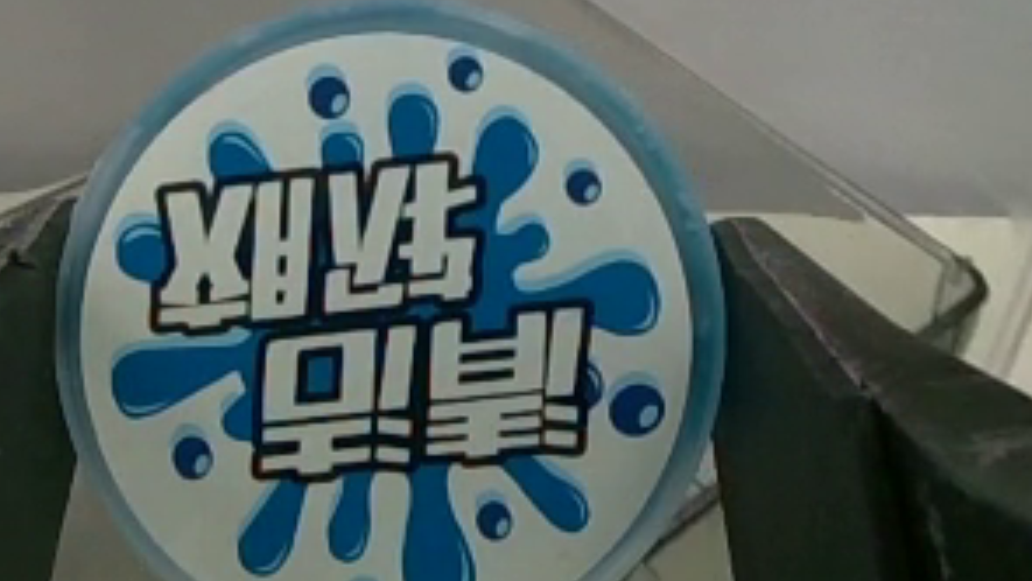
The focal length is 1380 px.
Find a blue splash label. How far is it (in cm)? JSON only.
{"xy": [393, 302], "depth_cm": 12.9}
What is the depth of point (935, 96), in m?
0.470
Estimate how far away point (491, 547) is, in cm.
12.7
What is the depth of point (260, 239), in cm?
13.0
